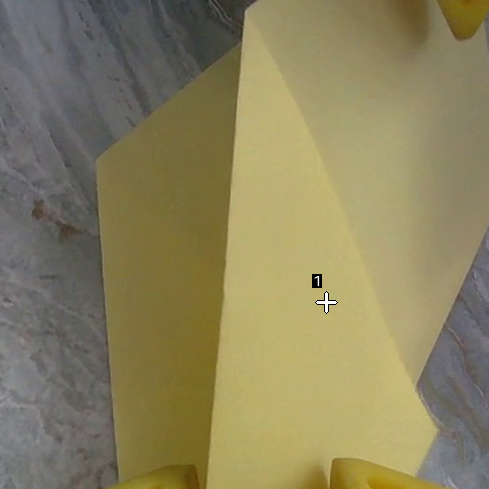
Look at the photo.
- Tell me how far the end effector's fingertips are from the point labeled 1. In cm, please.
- Close to 3.5 centimetres.
